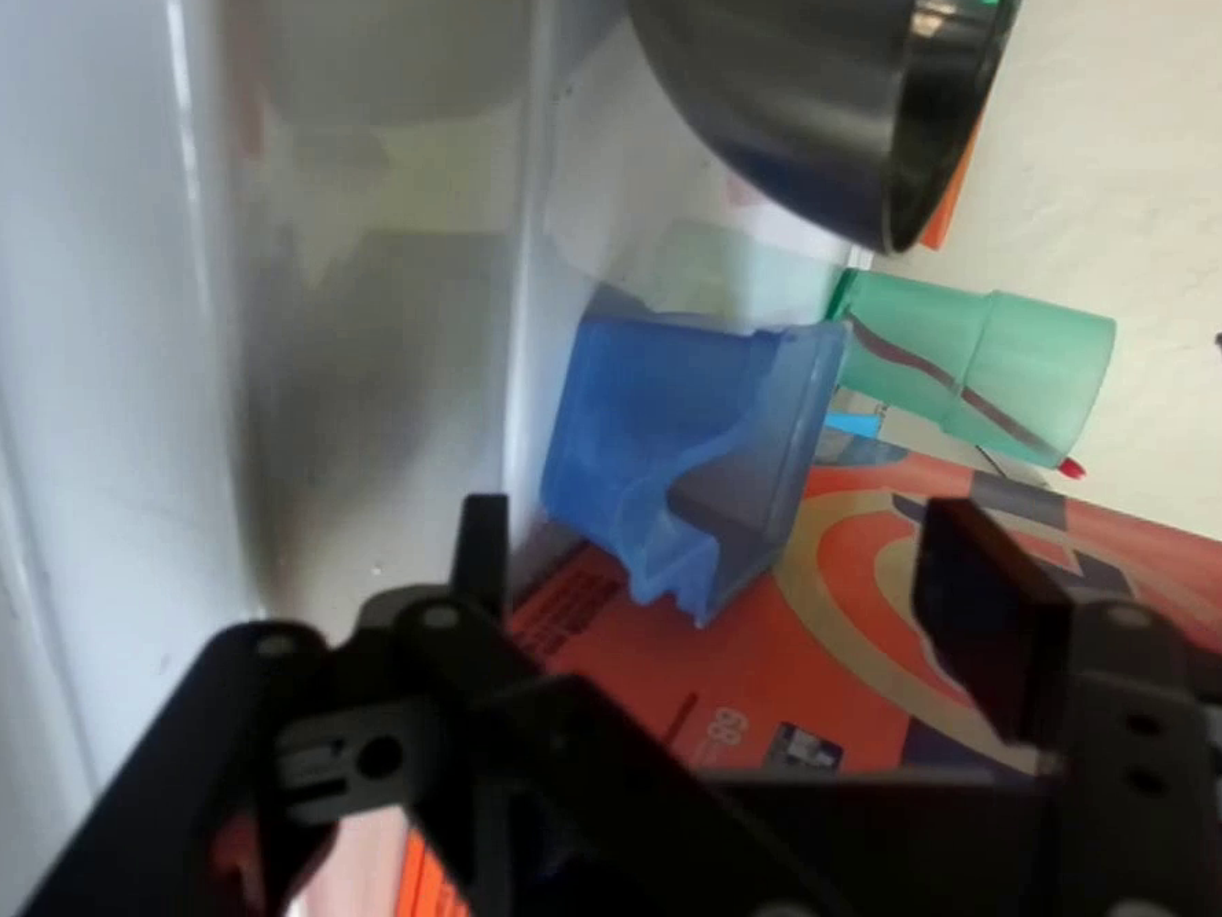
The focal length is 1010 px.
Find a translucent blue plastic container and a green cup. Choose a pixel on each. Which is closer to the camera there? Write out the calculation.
Translucent blue plastic container: pixel (693, 403), depth ~ 21.0 cm
Green cup: pixel (986, 362), depth ~ 54.9 cm
Depths: 21.0 < 54.9
Closer to the camera: translucent blue plastic container
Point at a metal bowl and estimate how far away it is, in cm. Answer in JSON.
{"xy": [821, 32], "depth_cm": 12.9}
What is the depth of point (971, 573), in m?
0.14
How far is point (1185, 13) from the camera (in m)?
0.62
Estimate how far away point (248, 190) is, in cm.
11.2
